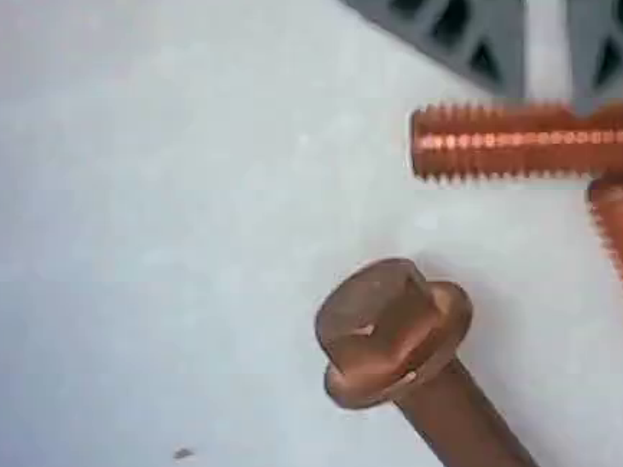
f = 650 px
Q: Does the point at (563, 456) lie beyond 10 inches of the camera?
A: No
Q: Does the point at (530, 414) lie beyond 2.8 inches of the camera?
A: Yes
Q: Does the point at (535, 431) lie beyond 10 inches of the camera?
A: No
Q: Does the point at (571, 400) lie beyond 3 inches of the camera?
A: Yes
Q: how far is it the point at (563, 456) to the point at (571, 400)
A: 0.5 inches
